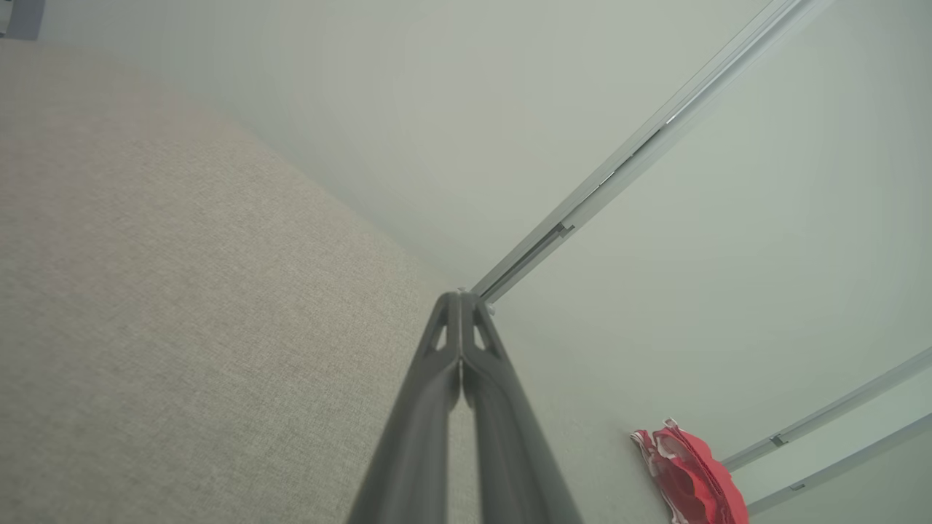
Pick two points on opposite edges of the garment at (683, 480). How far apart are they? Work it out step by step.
Physical size ≈ 8.5 cm
Opposite edges: (661, 492), (721, 462)
Size in pixels = √((721 − 661)² + (492 − 462)²) = 67 px
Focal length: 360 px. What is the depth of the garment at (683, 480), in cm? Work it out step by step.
Depth = focal length × physical size / size in pixels = 360 × 8.5 / 67 = 45.7 cm
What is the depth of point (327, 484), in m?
0.18
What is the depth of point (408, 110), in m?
0.63
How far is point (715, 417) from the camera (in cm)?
108.4
